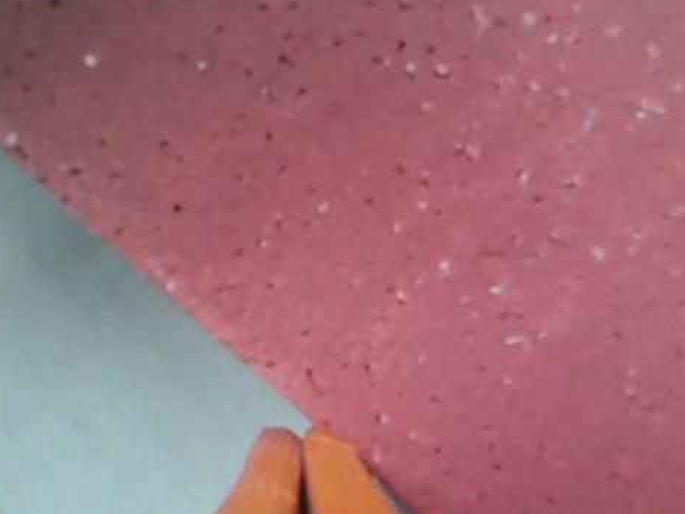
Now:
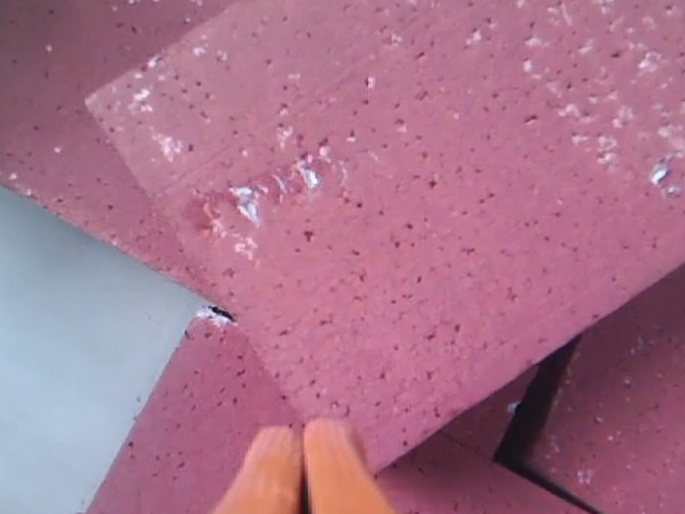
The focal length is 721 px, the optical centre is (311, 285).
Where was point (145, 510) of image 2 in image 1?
out of view
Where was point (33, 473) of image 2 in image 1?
out of view
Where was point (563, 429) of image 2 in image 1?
out of view
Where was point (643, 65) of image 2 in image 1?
out of view
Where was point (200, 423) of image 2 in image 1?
out of view
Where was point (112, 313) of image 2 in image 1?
out of view
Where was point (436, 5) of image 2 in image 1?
out of view
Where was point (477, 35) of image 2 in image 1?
out of view
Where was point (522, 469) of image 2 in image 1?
out of view
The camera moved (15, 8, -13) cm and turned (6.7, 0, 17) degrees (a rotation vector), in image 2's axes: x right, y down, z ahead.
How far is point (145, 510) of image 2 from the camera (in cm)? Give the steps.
Match in image 1: out of view, so can't triangulate
Estimated depth ~ 22.7 cm
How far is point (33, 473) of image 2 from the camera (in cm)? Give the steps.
Match in image 1: out of view, so can't triangulate
Estimated depth ~ 27.4 cm
